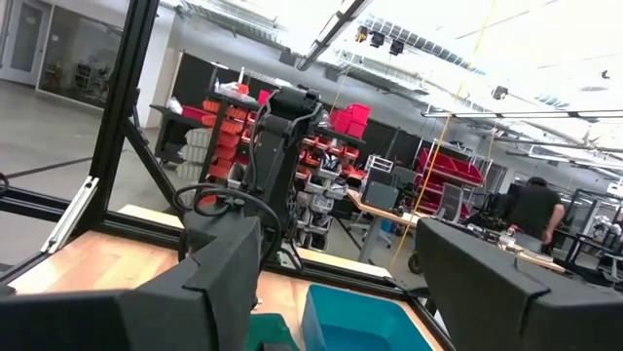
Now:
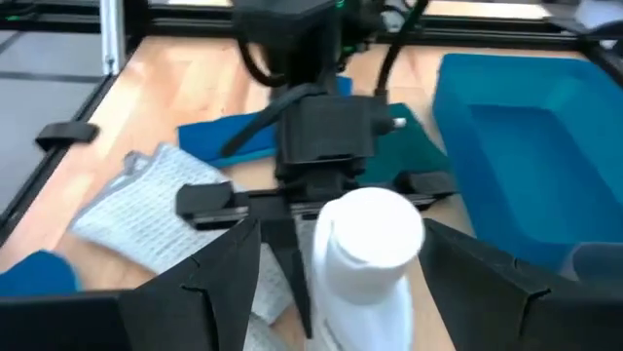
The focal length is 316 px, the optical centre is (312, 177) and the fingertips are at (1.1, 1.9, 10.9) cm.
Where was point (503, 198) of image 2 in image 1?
out of view
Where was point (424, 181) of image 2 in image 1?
[272, 348]
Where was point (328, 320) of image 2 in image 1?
out of view
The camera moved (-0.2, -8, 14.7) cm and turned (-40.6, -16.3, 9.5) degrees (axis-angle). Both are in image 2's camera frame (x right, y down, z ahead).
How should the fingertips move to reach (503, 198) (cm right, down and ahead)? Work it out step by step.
Same point in image 1: out of view, so can't triangulate
Depth ≈ 24.7 cm
Right of the camera ≈ 15.1 cm
Down from the camera ≈ 1.7 cm
Offset = (right, down, depth) - fingertips = (15.1, 1.7, 24.7) - (1.1, 1.9, 10.9) = (14.0, -0.2, 13.8) cm
Between the fingers? no
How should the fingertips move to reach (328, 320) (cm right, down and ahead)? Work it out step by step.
Same point in image 1: out of view, so can't triangulate
Depth ≈ 10.9 cm
Right of the camera = (x - centre x) * depth / focal length = (328 - 312) * 10.9 / 316 = 0.6 cm
Down from the camera = (y - centre y) * depth / focal length = (320 - 177) * 10.9 / 316 = 4.9 cm
Offset = (right, down, depth) - fingertips = (0.6, 4.9, 10.9) - (1.1, 1.9, 10.9) = (-0.5, 3.0, 0.0) cm
Between the fingers? no
